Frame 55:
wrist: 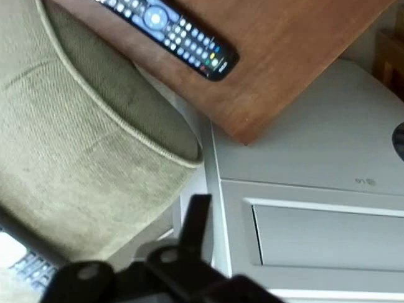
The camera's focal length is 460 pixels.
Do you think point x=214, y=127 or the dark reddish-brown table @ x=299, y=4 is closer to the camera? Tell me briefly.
The dark reddish-brown table @ x=299, y=4 is in front.
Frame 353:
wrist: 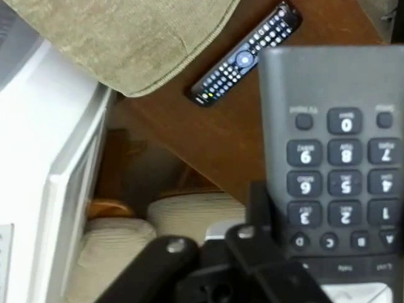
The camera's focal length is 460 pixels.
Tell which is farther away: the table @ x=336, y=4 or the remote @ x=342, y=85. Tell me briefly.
The table is more distant.
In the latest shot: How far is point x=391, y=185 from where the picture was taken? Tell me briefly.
That's 14.2 cm.
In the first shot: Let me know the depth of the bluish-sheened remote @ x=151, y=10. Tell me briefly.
Roughly 51.1 cm from the viewpoint.
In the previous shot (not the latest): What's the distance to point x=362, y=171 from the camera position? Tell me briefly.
Close to 65.4 cm.
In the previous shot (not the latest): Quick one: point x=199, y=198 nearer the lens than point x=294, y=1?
yes
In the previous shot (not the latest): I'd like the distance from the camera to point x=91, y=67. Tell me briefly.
Estimated at 50.4 cm.
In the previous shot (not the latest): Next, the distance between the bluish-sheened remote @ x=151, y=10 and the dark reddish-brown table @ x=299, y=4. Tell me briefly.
I'd say 17.6 cm.
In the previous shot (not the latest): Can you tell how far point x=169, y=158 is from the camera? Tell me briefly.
Looks like 51.8 cm.
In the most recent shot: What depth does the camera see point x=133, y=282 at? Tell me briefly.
Around 10.5 cm.
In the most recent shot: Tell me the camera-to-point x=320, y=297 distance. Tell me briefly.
The depth is 8.9 cm.
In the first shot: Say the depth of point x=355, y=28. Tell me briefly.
It's about 56.0 cm away.
